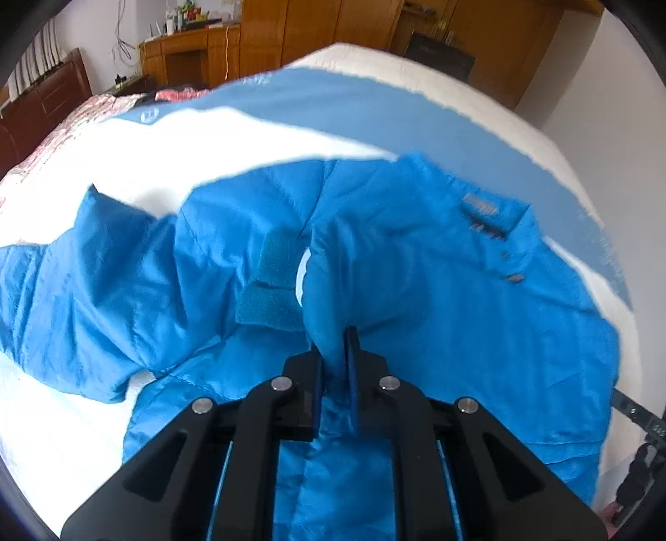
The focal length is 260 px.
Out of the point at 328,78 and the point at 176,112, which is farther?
the point at 328,78

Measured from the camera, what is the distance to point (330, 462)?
9.9cm

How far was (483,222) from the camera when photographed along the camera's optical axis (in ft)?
0.69

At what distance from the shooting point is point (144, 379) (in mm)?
113

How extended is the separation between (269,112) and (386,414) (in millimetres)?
329

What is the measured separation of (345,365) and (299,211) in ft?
0.34

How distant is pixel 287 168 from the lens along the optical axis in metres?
0.18

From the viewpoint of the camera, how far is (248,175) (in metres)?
0.17

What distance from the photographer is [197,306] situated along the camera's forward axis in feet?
0.41

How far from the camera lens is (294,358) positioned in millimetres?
94

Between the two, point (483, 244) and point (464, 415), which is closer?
point (464, 415)

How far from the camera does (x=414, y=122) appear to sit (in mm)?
325

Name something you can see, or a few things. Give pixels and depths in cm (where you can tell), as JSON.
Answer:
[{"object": "pale wall", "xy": [603, 104]}, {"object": "bright blue padded jacket", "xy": [437, 283], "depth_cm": 16.2}, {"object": "knitted cuff", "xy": [271, 300], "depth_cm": 13.1}, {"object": "dark headboard", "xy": [42, 96]}]

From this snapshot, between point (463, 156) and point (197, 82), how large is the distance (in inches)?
92.27

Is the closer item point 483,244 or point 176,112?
point 483,244

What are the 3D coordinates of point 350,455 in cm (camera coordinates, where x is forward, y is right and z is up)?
(10.3, 0.9, -9.0)

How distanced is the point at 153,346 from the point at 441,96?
0.67 metres

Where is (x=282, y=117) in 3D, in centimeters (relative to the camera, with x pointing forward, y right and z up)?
(26.5, -6.1, 19.0)
